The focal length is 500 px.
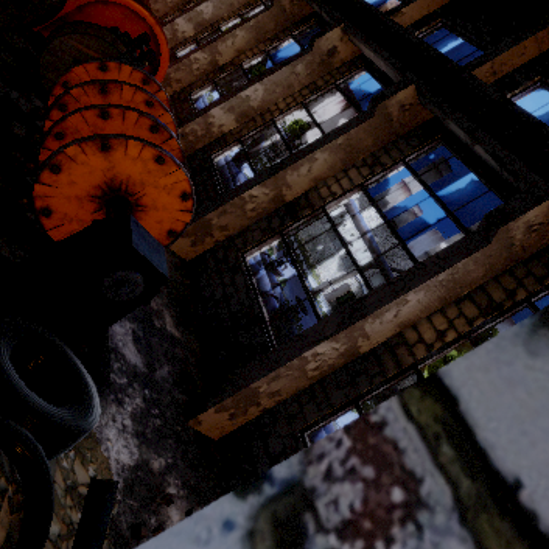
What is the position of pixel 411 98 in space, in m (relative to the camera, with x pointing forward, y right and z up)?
(10.40, 3.03, 3.87)

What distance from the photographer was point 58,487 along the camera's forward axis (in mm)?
4999

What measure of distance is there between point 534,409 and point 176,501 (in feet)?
22.9

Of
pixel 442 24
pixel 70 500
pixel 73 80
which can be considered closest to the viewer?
pixel 70 500

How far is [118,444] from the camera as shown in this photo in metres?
6.53

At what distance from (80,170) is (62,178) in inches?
8.8

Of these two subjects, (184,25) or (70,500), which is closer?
(70,500)

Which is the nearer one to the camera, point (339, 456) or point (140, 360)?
point (339, 456)

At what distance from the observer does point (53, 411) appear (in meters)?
4.81

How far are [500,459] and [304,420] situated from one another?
25.0ft

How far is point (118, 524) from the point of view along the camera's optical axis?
19.2 feet

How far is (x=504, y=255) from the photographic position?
7.45m

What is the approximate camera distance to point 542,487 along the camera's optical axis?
59 cm

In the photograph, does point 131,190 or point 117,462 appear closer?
point 117,462

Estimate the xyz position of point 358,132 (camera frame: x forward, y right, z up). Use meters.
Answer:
(10.67, 1.90, 3.14)

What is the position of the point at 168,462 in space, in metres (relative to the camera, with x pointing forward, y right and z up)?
(7.19, -1.35, -2.52)

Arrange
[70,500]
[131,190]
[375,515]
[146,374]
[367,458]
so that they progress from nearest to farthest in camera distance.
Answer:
1. [375,515]
2. [367,458]
3. [70,500]
4. [131,190]
5. [146,374]

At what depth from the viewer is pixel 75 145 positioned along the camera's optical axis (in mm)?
6327

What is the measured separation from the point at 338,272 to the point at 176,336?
33.2 meters

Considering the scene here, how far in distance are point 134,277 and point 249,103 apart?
992 centimetres

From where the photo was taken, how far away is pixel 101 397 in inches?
262

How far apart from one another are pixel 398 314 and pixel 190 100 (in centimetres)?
1255

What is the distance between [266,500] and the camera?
0.77 meters
